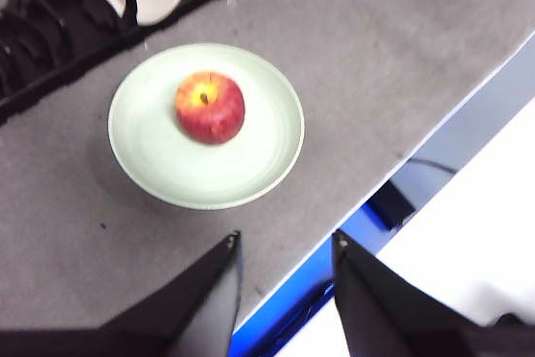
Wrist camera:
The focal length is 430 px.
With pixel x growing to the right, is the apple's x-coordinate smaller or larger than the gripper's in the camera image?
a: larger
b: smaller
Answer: b
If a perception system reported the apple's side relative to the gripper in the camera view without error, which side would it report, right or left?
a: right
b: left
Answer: b
